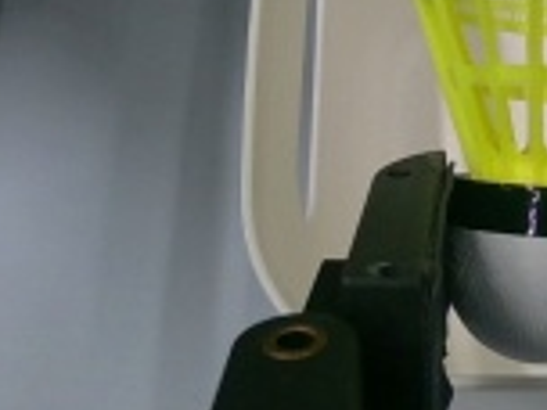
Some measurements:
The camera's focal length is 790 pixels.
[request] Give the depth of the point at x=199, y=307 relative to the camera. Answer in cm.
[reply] approximately 30 centimetres
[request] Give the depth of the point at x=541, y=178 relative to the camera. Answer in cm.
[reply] approximately 8 centimetres
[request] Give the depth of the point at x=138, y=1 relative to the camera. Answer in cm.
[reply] approximately 36 centimetres
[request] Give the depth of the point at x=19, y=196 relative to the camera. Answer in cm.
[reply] approximately 33 centimetres
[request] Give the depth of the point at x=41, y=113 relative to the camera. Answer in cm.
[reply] approximately 34 centimetres
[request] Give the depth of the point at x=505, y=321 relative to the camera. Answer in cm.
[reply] approximately 9 centimetres
